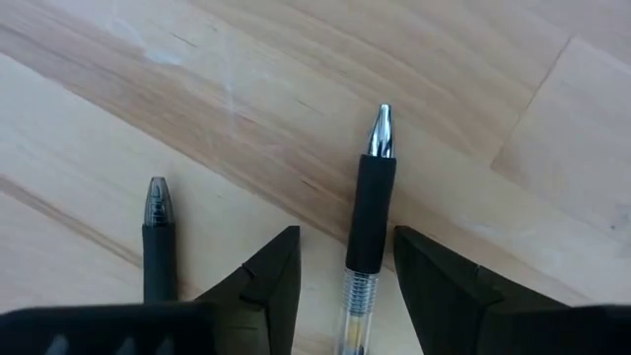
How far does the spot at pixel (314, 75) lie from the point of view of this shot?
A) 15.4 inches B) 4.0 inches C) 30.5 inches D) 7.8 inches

B

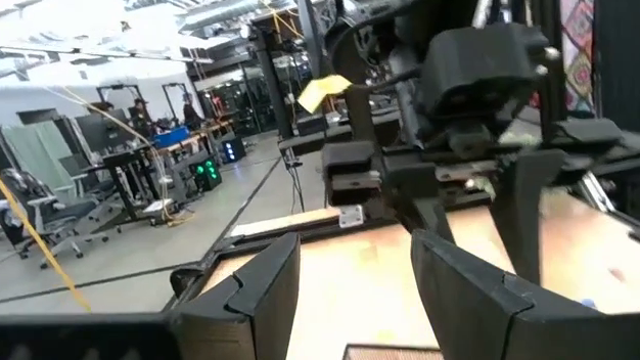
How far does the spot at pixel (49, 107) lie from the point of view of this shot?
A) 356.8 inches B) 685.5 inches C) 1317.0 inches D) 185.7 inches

D

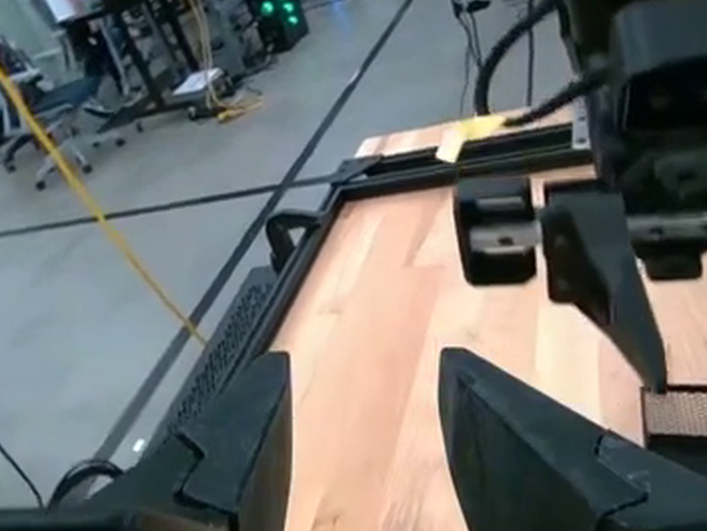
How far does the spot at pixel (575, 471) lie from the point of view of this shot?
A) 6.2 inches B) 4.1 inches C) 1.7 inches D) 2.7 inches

D

